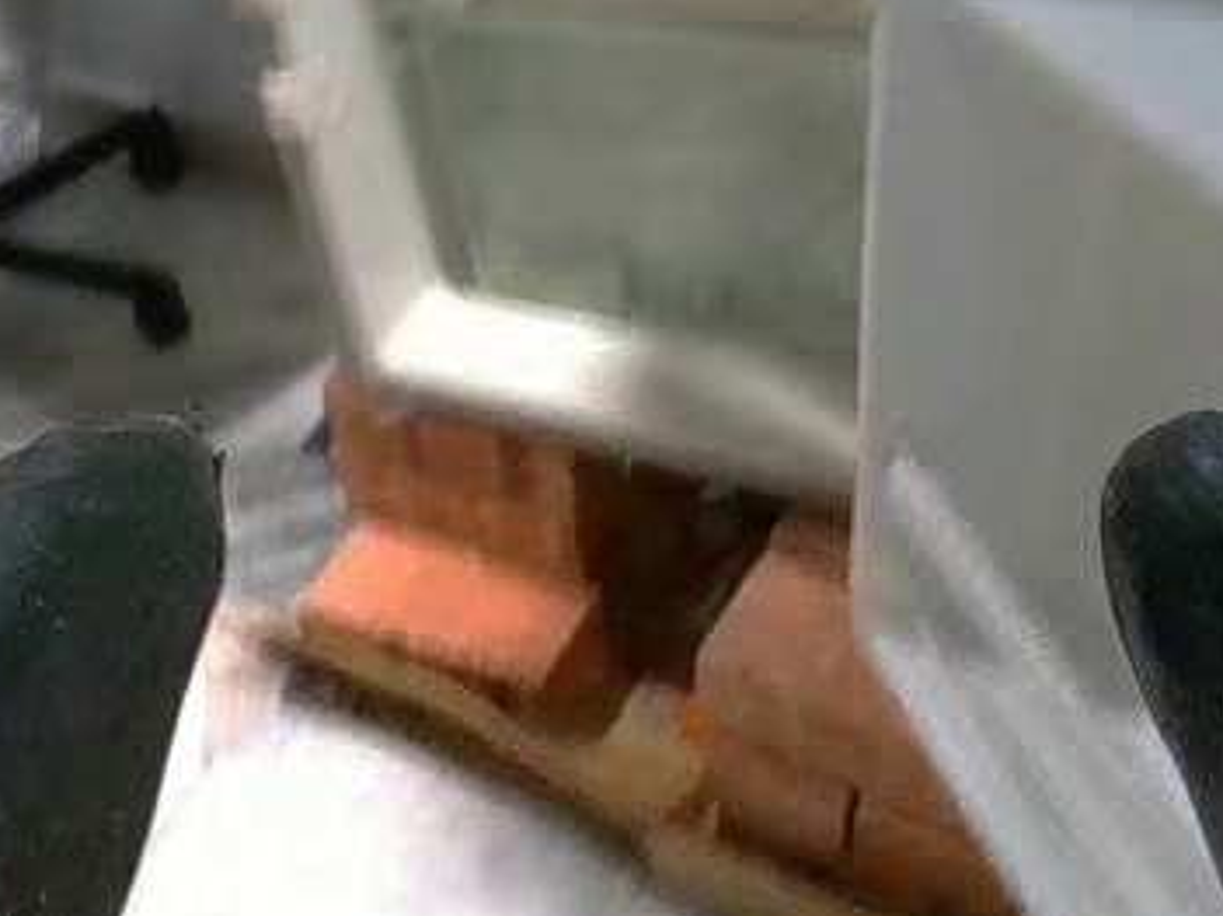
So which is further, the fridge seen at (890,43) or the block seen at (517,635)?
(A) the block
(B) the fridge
(A) the block
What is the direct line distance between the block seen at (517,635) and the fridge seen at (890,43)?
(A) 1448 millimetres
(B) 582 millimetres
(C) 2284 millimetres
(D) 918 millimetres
(B) 582 millimetres
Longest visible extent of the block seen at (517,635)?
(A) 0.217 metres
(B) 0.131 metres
(A) 0.217 metres
